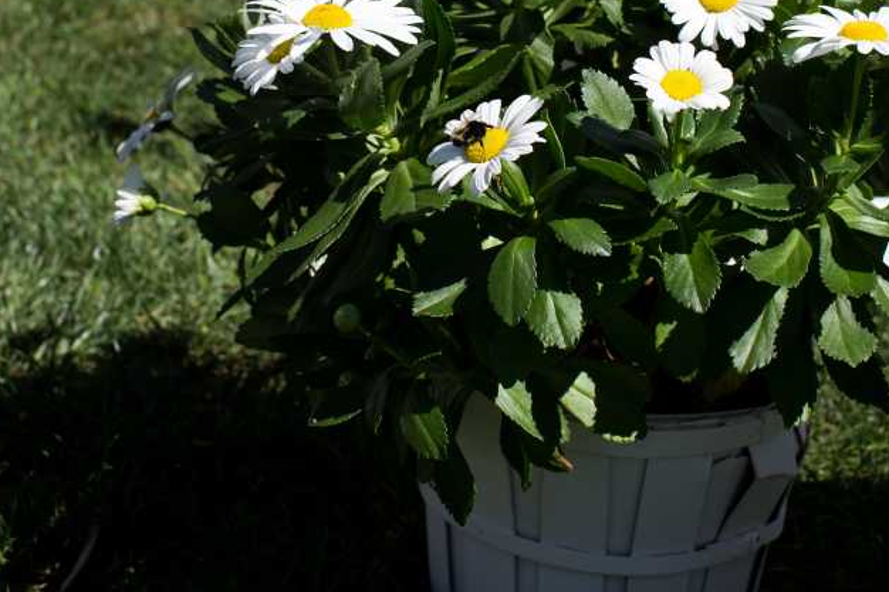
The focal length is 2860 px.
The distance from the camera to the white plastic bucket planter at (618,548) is 194.2 centimeters.
